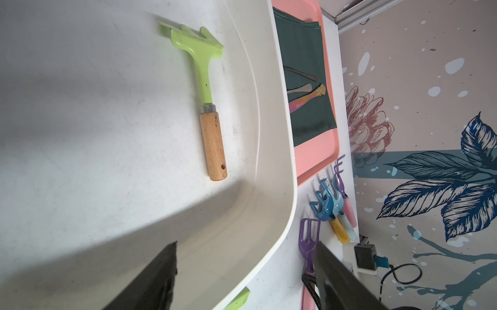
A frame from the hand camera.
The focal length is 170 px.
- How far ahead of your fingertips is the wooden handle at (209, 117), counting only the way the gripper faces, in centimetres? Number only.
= 13.8
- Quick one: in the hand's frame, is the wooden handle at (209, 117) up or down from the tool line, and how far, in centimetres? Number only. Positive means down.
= -2.8
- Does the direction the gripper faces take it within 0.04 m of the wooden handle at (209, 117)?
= no
